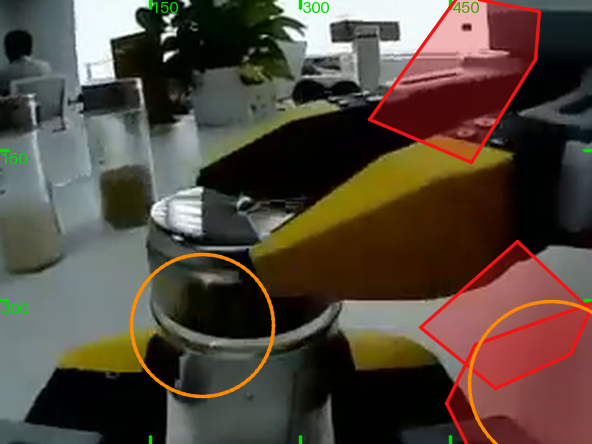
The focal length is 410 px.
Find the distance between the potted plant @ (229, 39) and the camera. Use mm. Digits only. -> 825
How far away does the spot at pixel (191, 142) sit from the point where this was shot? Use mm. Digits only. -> 716
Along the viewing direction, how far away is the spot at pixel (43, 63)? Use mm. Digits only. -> 2155
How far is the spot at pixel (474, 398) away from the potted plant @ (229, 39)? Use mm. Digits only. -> 856
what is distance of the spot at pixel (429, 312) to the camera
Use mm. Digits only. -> 201
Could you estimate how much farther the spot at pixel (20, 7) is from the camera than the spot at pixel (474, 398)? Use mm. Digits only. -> 3640
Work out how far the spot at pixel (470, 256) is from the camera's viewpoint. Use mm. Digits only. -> 67
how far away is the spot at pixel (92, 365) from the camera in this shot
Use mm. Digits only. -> 89
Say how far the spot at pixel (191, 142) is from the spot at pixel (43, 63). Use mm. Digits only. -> 2214
